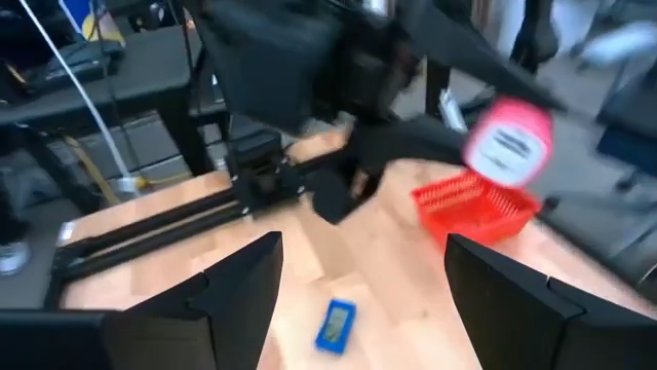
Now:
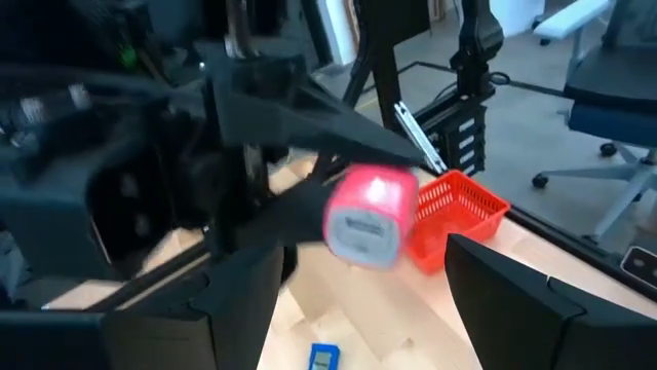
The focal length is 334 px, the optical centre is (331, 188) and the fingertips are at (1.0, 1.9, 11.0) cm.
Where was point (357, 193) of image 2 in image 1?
[511, 116]
